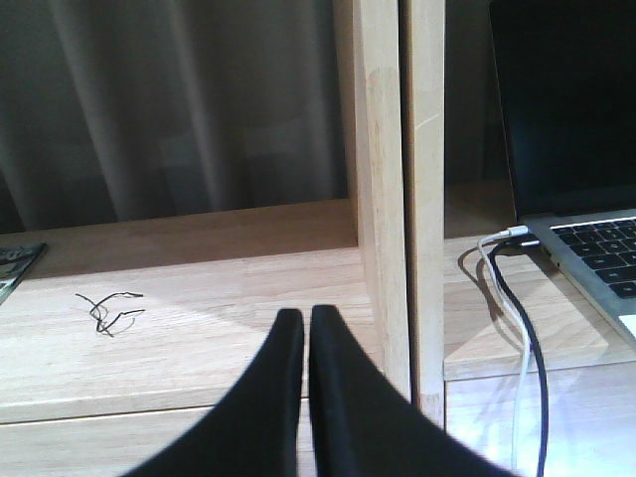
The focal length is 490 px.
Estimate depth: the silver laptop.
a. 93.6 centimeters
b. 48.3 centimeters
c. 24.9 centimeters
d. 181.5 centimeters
b.

